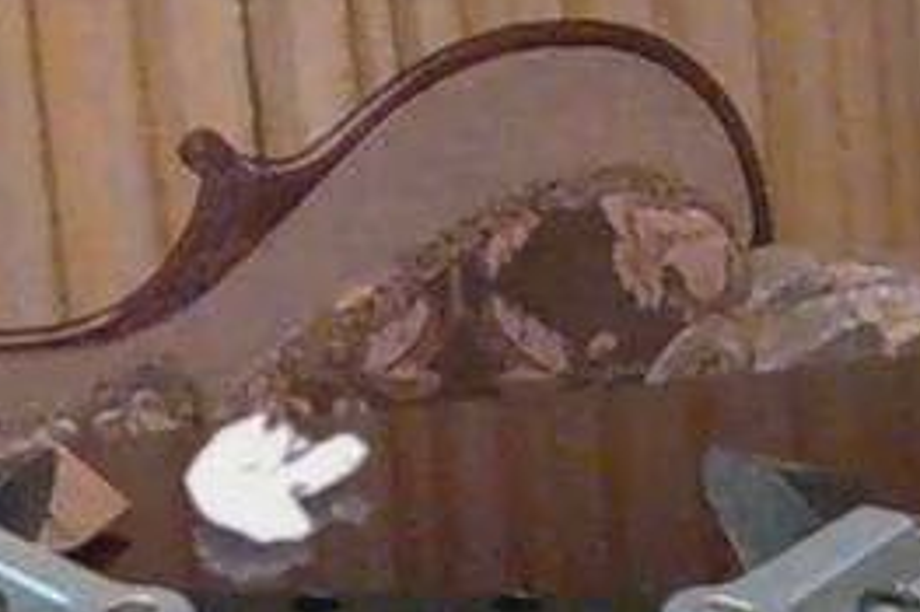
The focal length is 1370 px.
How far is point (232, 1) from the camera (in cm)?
245.6
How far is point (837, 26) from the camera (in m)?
2.543
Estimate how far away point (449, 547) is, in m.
0.564
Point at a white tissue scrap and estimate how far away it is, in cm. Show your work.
Pixel: (257, 466)
Edges: (218, 431), (305, 495)
Span in the image = √((305 - 218)² + (495 - 431)²) = 108 px
Physical span ≈ 5.1 cm
Depth = focal length × physical span / span in the image = 1370 × 5.1 / 108 = 64.7 cm
